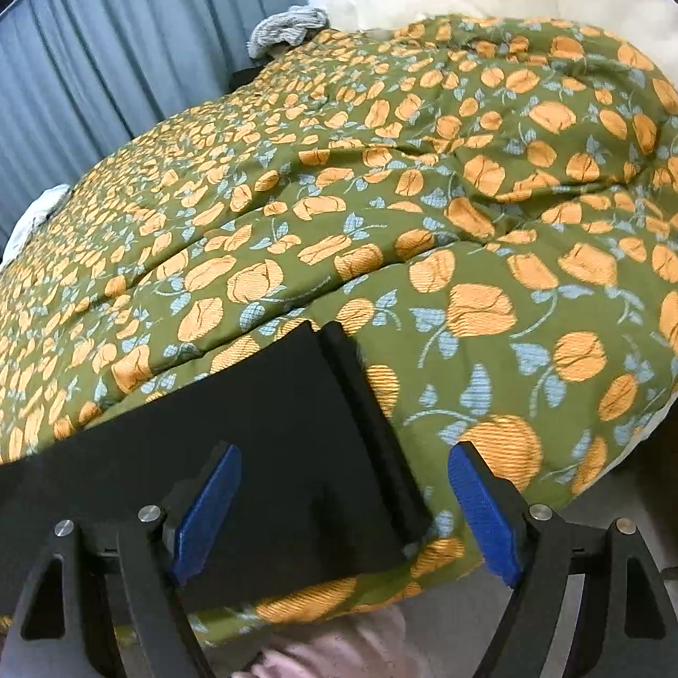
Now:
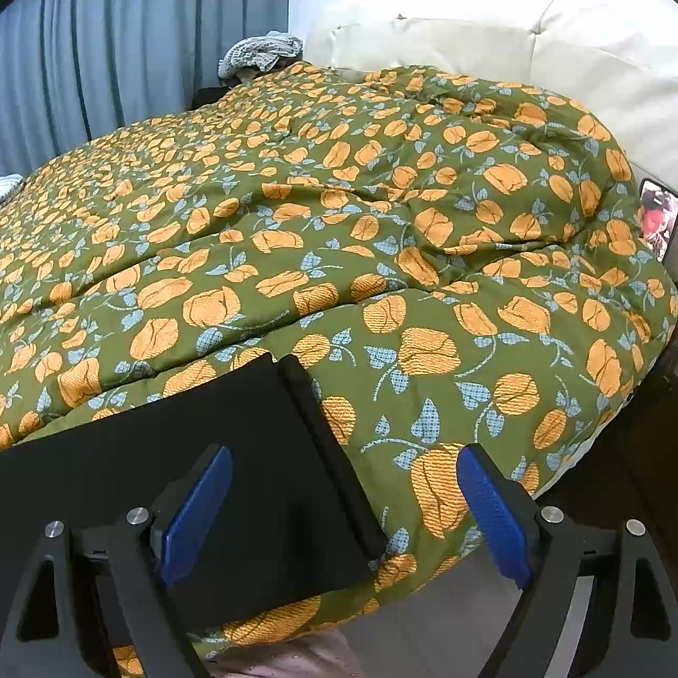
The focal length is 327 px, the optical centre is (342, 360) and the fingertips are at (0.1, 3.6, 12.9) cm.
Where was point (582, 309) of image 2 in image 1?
[651, 256]
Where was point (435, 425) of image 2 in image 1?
[486, 393]
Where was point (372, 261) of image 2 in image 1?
[418, 216]
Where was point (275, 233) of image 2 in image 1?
[316, 199]
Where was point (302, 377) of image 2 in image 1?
[346, 344]
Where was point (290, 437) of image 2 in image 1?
[329, 410]
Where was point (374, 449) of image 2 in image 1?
[419, 421]
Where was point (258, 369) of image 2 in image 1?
[299, 339]
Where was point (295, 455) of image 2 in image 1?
[333, 429]
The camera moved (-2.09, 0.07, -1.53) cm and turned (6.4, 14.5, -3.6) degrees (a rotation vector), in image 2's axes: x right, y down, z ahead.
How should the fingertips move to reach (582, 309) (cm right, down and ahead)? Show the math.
In image 1: (651, 256)
Lens distortion: too large to triangulate
Depth by eye ≈ 22.7 cm
Right of the camera ≈ 20.9 cm
Down from the camera ≈ -4.5 cm
From the fingertips = (right, down, depth) - fingertips = (20.9, -4.5, 22.7) - (0.1, 3.6, 12.9) = (20.8, -8.1, 9.8) cm
Between the fingers? no
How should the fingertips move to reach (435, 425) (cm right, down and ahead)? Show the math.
In image 1: (486, 393)
Lens distortion: too large to triangulate
Depth by eye ≈ 16.9 cm
Right of the camera ≈ 5.0 cm
Down from the camera ≈ 3.5 cm
From the fingertips = (right, down, depth) - fingertips = (5.0, 3.5, 16.9) - (0.1, 3.6, 12.9) = (4.9, -0.1, 4.0) cm
Between the fingers? no
